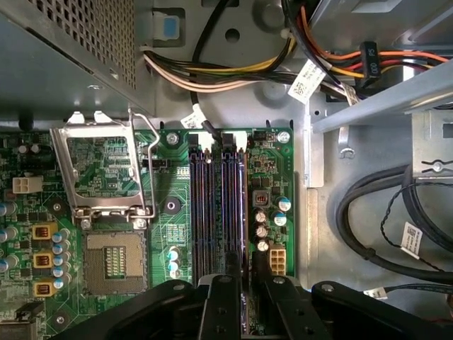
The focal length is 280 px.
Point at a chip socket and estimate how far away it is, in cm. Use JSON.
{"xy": [114, 255], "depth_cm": 18.1}
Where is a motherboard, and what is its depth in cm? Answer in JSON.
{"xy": [222, 195], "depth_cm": 16.7}
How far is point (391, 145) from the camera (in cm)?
19.5
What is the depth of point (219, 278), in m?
0.119
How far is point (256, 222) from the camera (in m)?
0.174
